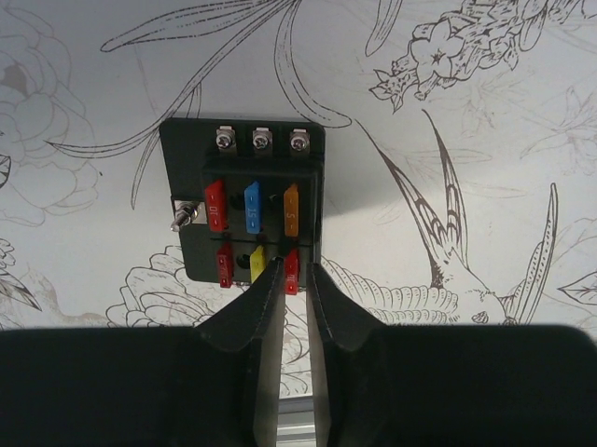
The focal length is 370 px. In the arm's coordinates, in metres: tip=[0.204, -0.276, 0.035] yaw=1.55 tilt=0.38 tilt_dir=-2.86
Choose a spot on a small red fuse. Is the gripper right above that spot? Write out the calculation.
Small red fuse: at (225, 253)
Where the gripper would land: (284, 263)
Error right in the image: about -0.026 m
Error up in the image: about 0.001 m
Image right, in the arm's axes = (cos(yaw), sin(yaw)) = (cos(1.55), sin(1.55)) = (0.021, 1.000)
Image up, in the arm's axes = (-sin(yaw), cos(yaw)) = (-1.000, 0.021)
Move = error right * image right + error up * image up = -0.026 * (0.021, 1.000) + 0.001 * (-1.000, 0.021) = (-0.002, -0.026) m
Goal = tip + move = (0.204, -0.276) + (-0.002, -0.026) = (0.202, -0.302) m
Length of the move = sqrt((-0.002)^2 + (-0.026)^2) = 0.026 m
Lined up (within 0.02 m)? 0.026 >= 0.02, so no
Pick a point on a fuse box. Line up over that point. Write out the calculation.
Fuse box: at (245, 179)
Where the gripper would land: (284, 263)
Error right in the image: about -0.015 m
Error up in the image: about 0.035 m
Image right, in the arm's axes = (cos(yaw), sin(yaw)) = (cos(1.55), sin(1.55)) = (0.021, 1.000)
Image up, in the arm's axes = (-sin(yaw), cos(yaw)) = (-1.000, 0.021)
Move = error right * image right + error up * image up = -0.015 * (0.021, 1.000) + 0.035 * (-1.000, 0.021) = (-0.035, -0.014) m
Goal = tip + move = (0.204, -0.276) + (-0.035, -0.014) = (0.169, -0.290) m
Length of the move = sqrt((-0.035)^2 + (-0.014)^2) = 0.038 m
Lined up before the move (within 0.02 m)? 0.038 >= 0.02, so no
